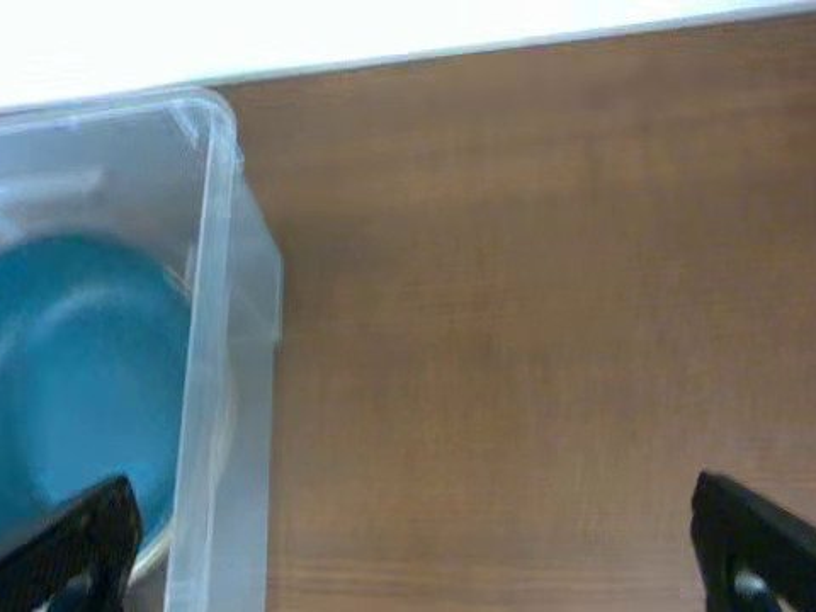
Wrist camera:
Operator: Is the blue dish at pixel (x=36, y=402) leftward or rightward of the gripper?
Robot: left
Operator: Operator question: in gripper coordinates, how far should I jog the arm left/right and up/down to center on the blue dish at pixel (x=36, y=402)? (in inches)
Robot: 9.2 inches to the left, 5.1 inches down
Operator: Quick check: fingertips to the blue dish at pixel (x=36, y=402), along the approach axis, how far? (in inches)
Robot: 8.6 inches
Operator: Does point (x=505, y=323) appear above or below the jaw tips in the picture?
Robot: above
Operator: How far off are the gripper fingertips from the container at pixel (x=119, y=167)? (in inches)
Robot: 11.9 inches
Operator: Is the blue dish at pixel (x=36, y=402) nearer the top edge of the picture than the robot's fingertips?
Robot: yes
